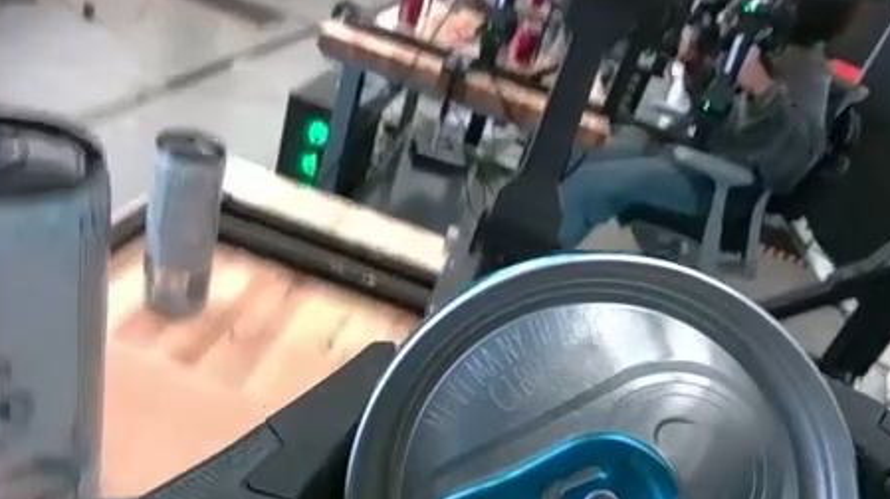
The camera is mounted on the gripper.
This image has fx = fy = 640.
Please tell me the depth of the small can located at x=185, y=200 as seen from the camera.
52.8 centimeters or so.

